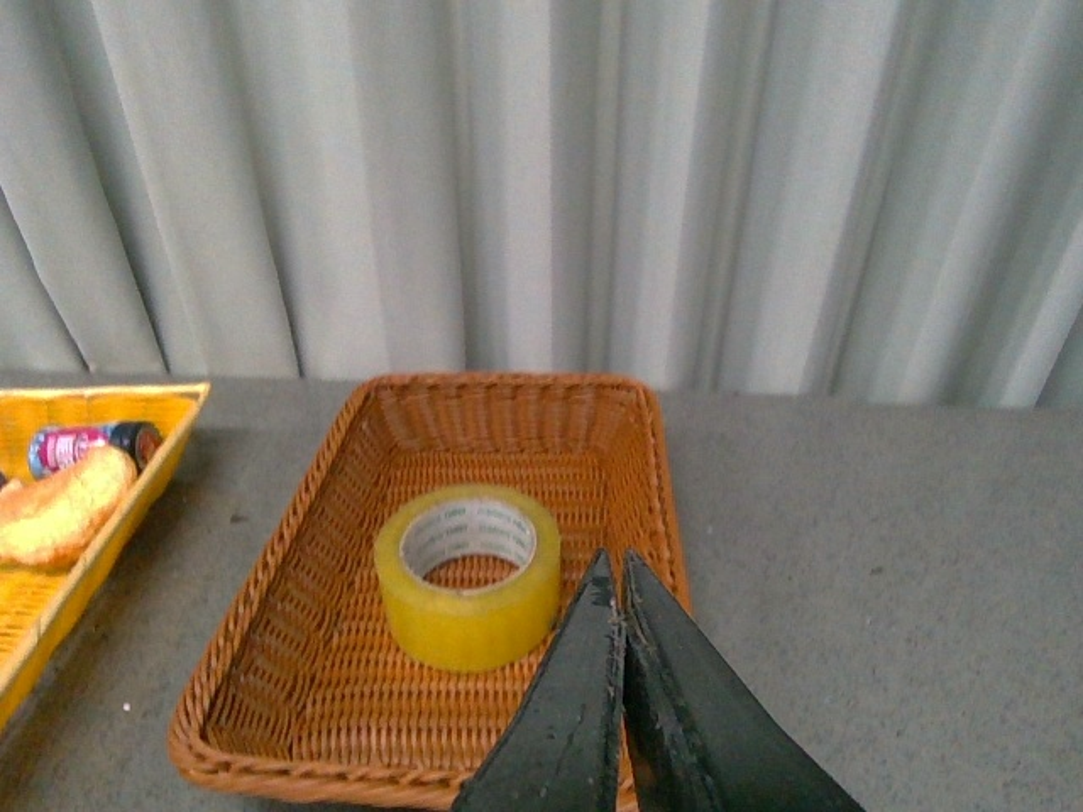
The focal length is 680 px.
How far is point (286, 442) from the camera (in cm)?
60.6
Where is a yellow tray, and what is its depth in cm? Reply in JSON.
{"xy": [39, 625], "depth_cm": 36.8}
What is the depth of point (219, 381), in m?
0.700
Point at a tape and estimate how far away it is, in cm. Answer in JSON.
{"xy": [457, 630], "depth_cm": 36.2}
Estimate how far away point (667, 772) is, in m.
0.071
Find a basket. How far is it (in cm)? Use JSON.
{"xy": [302, 706], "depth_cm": 36.9}
